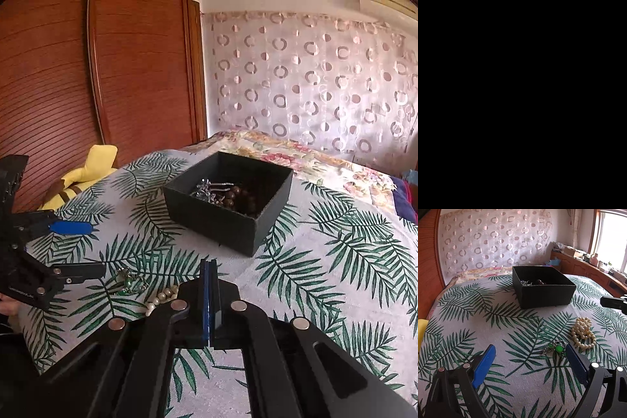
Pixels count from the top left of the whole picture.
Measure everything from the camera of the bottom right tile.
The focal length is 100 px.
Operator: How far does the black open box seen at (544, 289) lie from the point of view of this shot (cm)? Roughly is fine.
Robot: 19 cm.
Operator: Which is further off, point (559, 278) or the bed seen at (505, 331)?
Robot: Point (559, 278).
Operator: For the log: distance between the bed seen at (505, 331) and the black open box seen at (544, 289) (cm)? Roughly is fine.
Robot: 11 cm.
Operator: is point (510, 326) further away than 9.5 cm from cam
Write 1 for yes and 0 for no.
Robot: 1
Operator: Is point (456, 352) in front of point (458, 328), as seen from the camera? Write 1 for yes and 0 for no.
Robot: 1
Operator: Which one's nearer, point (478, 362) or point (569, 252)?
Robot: Point (478, 362).
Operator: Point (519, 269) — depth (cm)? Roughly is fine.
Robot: 26 cm.
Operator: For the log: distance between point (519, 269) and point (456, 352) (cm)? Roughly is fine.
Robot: 25 cm.
